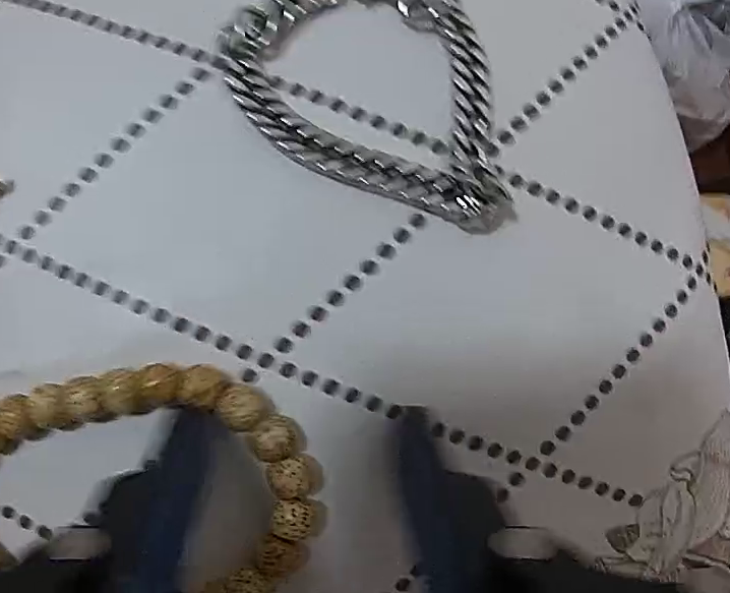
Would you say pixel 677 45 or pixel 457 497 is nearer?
pixel 457 497

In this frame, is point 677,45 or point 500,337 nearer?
point 500,337

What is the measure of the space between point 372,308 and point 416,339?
1.1 centimetres

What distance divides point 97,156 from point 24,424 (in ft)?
0.20

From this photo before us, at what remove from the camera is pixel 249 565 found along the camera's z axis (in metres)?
0.12

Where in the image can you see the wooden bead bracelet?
(59, 403)

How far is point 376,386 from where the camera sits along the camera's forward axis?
131mm

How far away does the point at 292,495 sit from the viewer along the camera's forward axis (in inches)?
4.92

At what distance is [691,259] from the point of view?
141 millimetres

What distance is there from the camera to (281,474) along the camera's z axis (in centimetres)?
12.5

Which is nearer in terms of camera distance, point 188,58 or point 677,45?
point 188,58

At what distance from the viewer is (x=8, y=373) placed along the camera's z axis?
0.12m

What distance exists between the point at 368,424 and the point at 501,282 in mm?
42

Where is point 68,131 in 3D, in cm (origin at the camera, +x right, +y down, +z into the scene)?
(-6.7, -3.7, 12.8)

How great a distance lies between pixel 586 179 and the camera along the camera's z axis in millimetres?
139

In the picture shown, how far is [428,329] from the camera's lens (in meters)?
0.13

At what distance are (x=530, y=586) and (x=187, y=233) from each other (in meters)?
0.10

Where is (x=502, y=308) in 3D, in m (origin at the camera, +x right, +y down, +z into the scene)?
(0.030, 0.003, 0.135)
